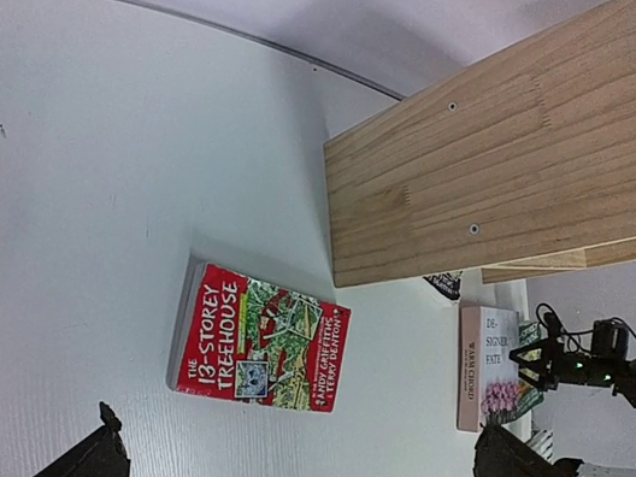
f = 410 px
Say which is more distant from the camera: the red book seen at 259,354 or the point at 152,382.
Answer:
The red book seen at 259,354
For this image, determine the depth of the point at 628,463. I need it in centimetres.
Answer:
67.0 centimetres
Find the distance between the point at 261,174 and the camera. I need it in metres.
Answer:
0.483 metres
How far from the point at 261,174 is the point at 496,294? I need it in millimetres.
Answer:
568 millimetres
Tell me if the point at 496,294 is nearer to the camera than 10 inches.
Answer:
No
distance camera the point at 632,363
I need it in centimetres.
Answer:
55.1 centimetres
